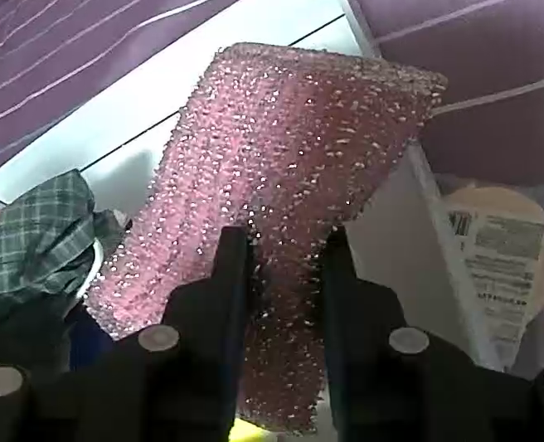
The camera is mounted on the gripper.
the spot at pixel x=216, y=75 range from camera: 15.3 cm.
the spot at pixel x=412, y=110 depth: 11.2 cm.
depth reading for the spot at pixel x=523, y=224: 15.3 cm.
depth reading for the spot at pixel x=175, y=315: 9.3 cm.
the spot at pixel x=216, y=75 → the spot at pixel x=269, y=1 length: 8.4 cm.
camera-to-spot at pixel x=135, y=404 distance: 6.7 cm.
range the spot at pixel x=523, y=224 to the spot at pixel x=412, y=110: 7.0 cm.
